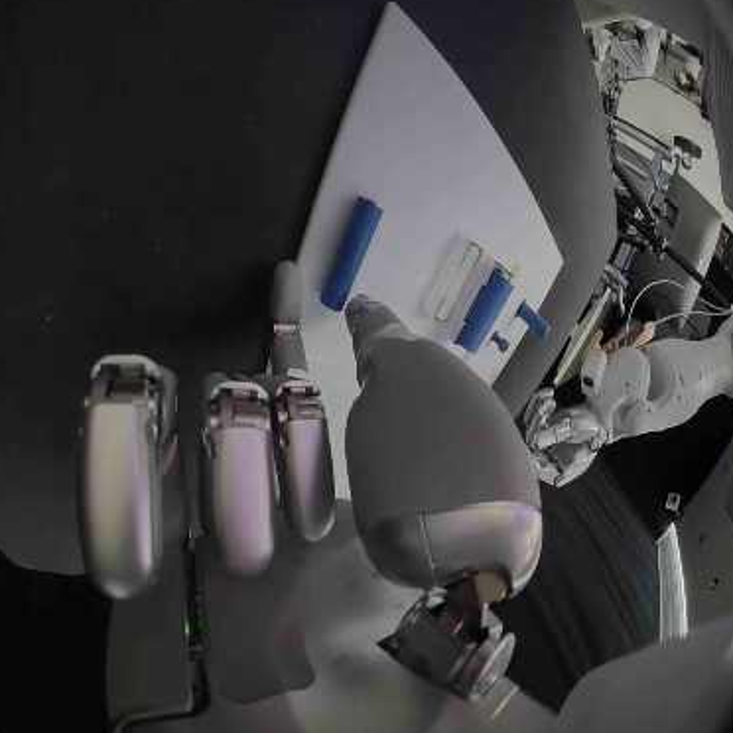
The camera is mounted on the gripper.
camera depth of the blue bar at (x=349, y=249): 12.7cm.
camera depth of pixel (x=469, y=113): 13.1cm.
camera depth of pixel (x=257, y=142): 9.2cm.
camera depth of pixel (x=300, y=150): 10.4cm.
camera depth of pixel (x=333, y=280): 13.4cm.
